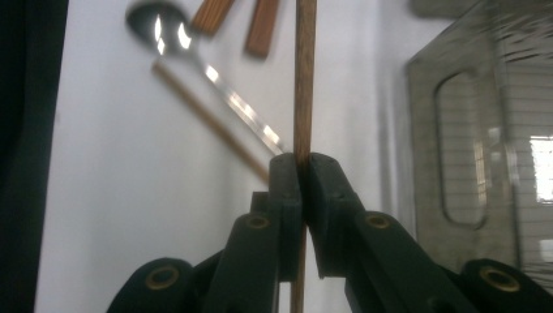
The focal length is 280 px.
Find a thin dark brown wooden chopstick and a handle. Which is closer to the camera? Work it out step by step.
Thin dark brown wooden chopstick: at (305, 74), depth ≈ 9.3 cm
Handle: at (260, 35), depth ≈ 18.8 cm
Comparison: 9.3 < 18.8
Answer: thin dark brown wooden chopstick
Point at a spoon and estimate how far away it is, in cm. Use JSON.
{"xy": [155, 20], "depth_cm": 19.2}
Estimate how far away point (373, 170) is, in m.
0.199
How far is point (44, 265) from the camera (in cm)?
16.8
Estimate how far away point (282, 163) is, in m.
0.095
